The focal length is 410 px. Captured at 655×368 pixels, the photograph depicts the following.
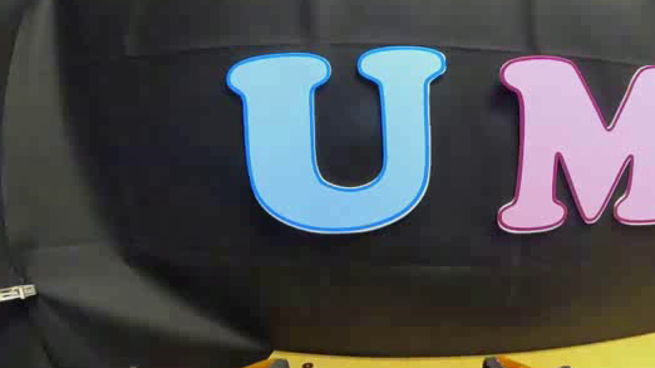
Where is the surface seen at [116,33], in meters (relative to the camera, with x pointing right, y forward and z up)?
(-0.396, 0.614, 0.304)

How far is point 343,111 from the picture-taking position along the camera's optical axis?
578 mm

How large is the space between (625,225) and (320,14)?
622 millimetres

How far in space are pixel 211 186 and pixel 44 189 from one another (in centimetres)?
34.6

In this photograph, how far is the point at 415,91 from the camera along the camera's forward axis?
1.814ft

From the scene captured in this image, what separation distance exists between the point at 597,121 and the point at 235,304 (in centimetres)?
72.8

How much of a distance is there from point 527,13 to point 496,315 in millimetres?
581

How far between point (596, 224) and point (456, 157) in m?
0.269

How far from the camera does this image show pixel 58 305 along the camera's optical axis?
61.0cm

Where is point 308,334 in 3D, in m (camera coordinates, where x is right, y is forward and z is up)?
(-0.046, 0.736, -0.332)

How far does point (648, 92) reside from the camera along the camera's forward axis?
1.526 feet

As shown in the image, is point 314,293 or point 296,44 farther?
point 314,293

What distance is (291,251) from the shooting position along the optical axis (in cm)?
65.7

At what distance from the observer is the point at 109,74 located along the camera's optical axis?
630 mm

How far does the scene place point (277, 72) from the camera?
22.79 inches

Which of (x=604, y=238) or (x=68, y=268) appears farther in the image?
(x=68, y=268)

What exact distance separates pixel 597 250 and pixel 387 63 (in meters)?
0.486

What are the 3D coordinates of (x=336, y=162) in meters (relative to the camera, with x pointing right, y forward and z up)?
(0.014, 0.596, 0.036)

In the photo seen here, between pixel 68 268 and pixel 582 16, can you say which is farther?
pixel 68 268

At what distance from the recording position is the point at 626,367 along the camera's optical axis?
0.519 m

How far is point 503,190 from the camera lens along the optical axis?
1.831 feet
